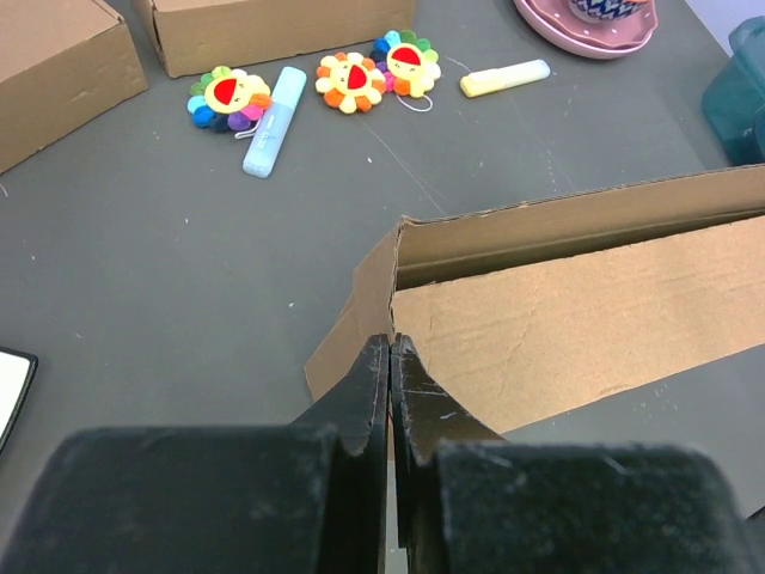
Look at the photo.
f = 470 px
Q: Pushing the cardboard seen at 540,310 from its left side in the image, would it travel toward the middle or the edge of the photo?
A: the edge
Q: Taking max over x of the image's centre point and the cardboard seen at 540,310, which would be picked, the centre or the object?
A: the object
